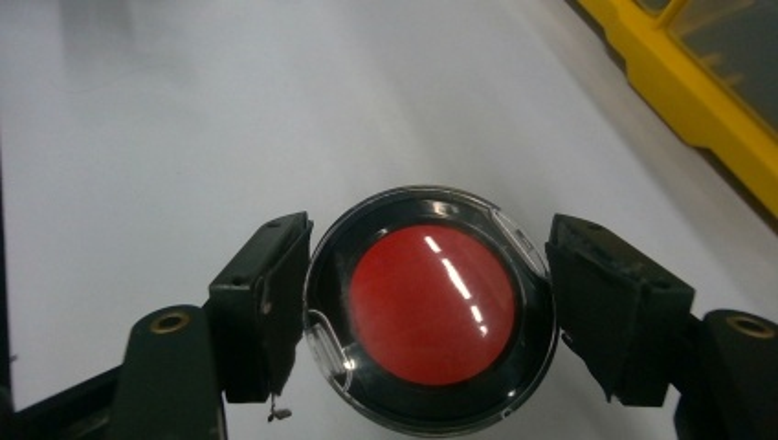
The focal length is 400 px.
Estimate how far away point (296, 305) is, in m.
0.083
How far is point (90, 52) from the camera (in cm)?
23.2
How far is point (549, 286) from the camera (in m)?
0.086
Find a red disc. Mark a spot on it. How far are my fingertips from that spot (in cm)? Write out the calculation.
Where the fingertips would meet: at (419, 250), depth ≈ 11.2 cm
Red disc: at (432, 303), depth ≈ 8.1 cm
Ahead = object depth − fingertip depth = 8.1 − 11.2 = -3.1 cm
Right of the fingertips ≈ 0.0 cm
Down from the fingertips ≈ 0.8 cm
Straight-line distance = √(ahead² + right² + down²) = √((-3.1)² + 0.0² + 0.8²) = 3.2 cm
